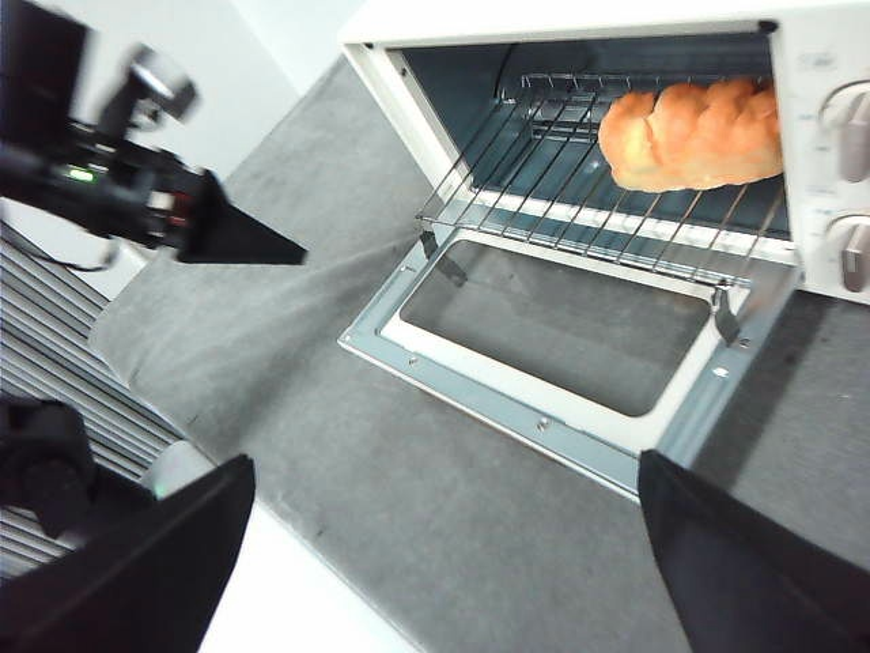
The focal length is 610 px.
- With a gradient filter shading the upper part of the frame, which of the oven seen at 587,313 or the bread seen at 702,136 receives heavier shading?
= the bread
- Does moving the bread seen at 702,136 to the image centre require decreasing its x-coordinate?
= yes
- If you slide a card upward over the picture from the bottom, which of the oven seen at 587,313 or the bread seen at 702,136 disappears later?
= the bread
